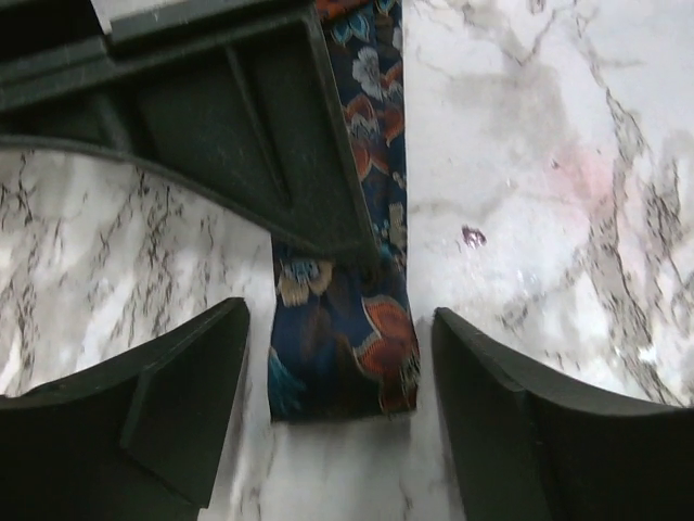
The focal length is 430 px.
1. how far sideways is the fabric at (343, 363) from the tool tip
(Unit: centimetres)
0.4 centimeters right.
